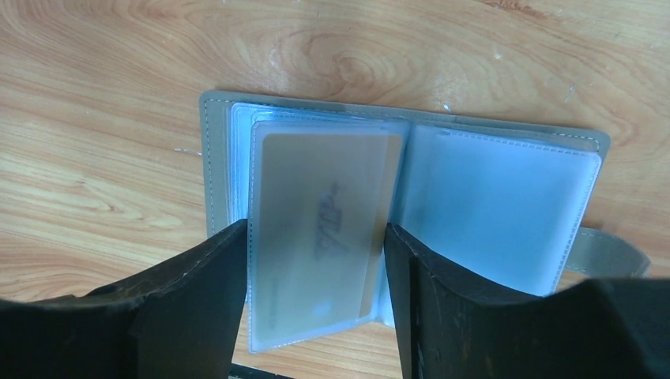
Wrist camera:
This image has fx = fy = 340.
Question: fingertips to the left of the card holder at pixel (480,181)? (yes/no)
Answer: Yes.

Question: How do I get the tan credit card at pixel (321,195) to the location of the card holder at pixel (480,181)? Answer in camera directions: left/right, up/down, forward/back. [millimeters]
Answer: Right: 59 millimetres, up: 5 millimetres, back: 6 millimetres.

